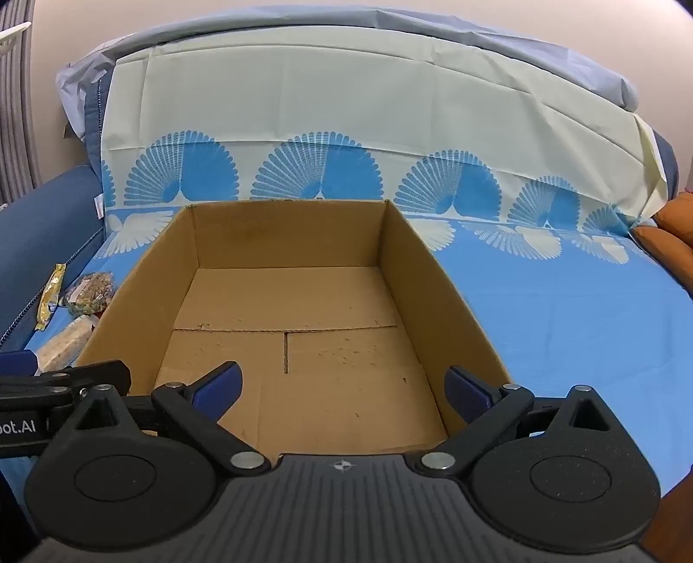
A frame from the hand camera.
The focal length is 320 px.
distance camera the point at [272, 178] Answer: 627 millimeters
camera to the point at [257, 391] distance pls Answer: 290 millimeters
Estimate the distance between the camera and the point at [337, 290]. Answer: 420 millimeters
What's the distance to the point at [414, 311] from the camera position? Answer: 338 millimeters
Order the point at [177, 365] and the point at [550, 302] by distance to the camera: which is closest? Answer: The point at [177, 365]
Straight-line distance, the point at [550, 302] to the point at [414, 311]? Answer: 298 millimeters
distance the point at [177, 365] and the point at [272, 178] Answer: 449 millimeters
